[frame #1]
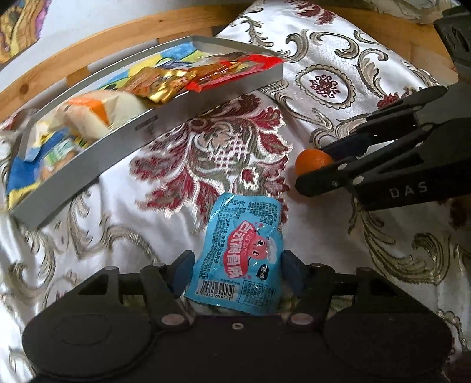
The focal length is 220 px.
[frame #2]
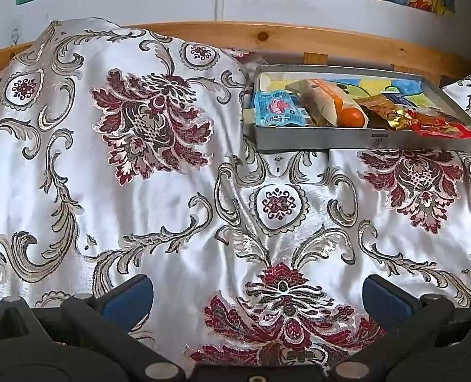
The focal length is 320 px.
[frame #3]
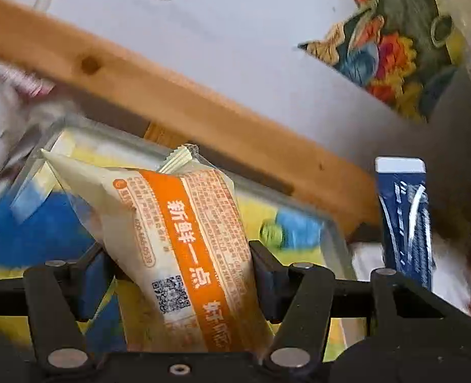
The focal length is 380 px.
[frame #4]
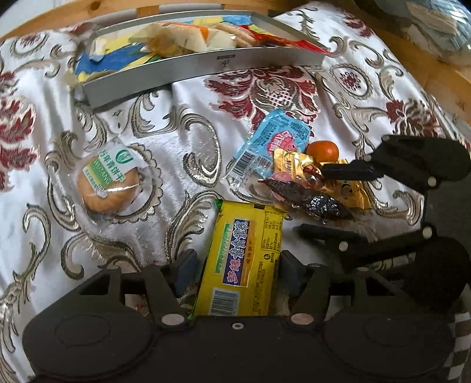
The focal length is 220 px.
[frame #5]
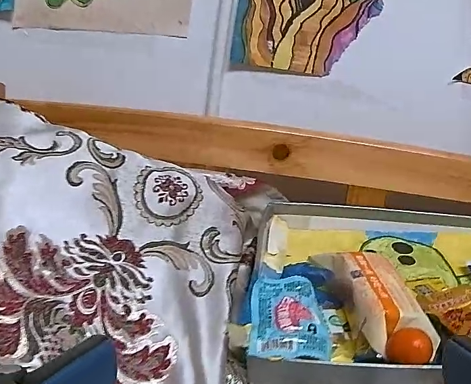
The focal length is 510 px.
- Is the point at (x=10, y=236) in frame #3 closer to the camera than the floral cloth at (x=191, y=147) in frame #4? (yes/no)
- no
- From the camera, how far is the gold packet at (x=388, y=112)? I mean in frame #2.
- 0.403 metres
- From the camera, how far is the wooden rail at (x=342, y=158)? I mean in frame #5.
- 0.564 metres
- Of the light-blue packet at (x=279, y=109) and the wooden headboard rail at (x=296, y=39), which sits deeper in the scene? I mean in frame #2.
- the wooden headboard rail
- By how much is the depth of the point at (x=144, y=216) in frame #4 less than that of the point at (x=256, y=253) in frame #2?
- 0.151 metres
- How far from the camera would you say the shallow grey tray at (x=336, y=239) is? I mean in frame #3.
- 0.451 metres
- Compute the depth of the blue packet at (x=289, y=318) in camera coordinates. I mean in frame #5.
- 0.389 metres
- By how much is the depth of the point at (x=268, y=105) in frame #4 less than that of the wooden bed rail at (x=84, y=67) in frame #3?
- 0.112 metres
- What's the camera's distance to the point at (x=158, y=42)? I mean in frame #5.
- 0.618 metres
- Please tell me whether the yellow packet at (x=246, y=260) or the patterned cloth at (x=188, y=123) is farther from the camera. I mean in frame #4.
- the patterned cloth
